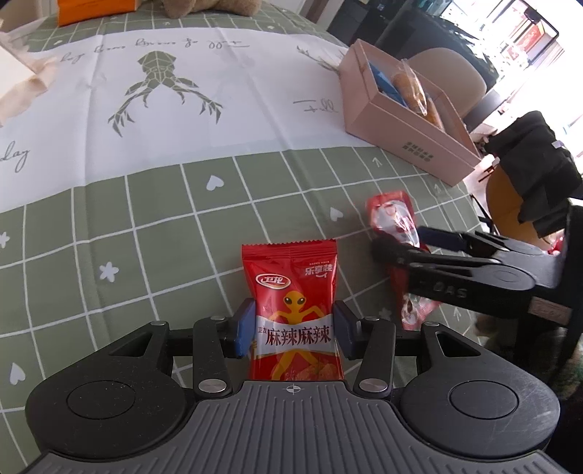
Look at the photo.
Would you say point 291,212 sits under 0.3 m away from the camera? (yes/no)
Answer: yes
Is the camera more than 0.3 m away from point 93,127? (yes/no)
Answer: no
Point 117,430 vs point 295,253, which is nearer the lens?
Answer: point 117,430
